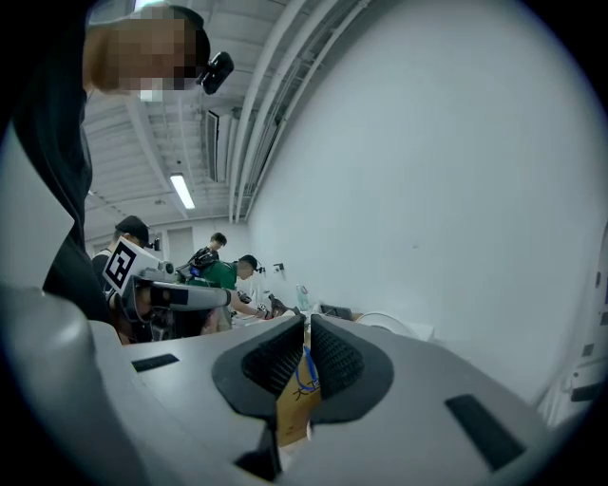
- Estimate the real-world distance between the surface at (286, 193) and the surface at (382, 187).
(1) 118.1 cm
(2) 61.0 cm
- (1)
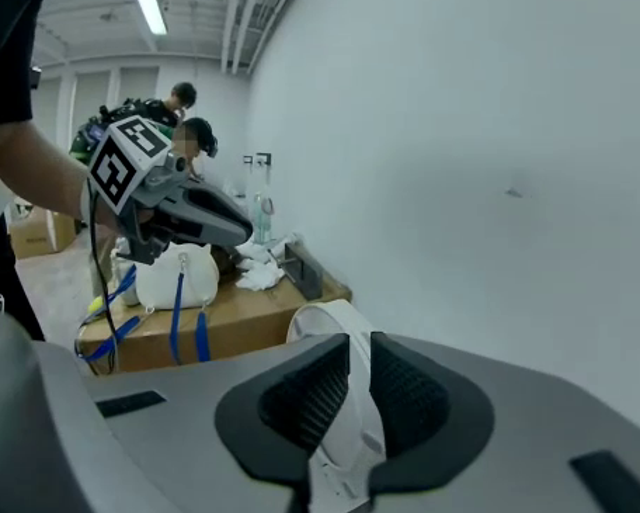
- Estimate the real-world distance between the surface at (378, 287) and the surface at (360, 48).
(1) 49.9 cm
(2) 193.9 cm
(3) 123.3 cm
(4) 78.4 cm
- (4)
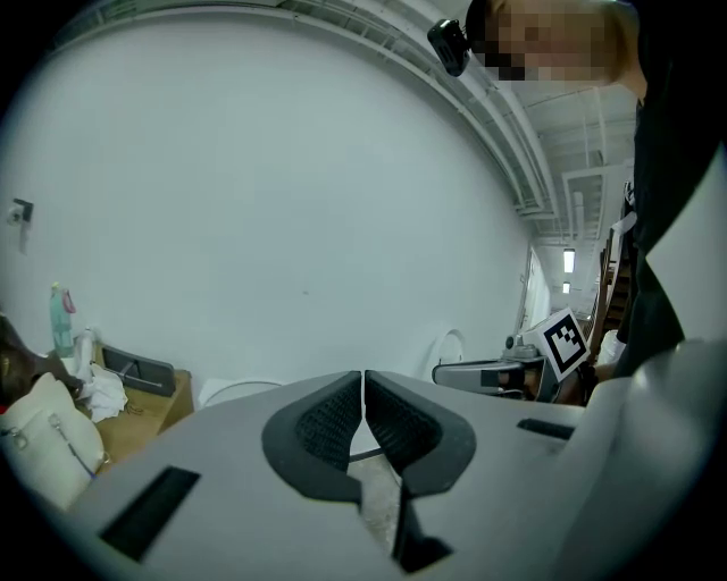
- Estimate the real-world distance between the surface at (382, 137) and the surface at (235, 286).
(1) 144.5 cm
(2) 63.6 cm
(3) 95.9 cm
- (3)
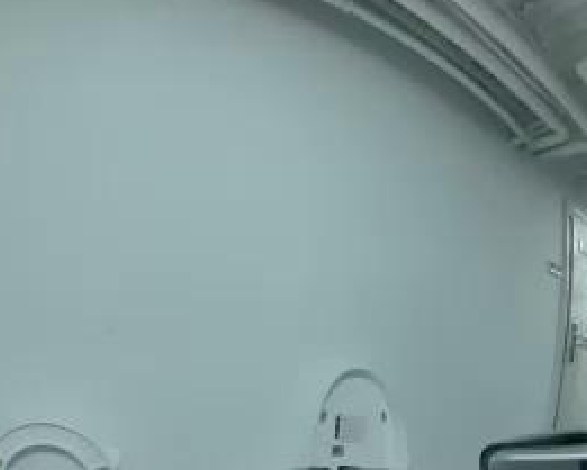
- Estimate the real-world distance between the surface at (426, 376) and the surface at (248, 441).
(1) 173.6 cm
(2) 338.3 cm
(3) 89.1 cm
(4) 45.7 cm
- (3)
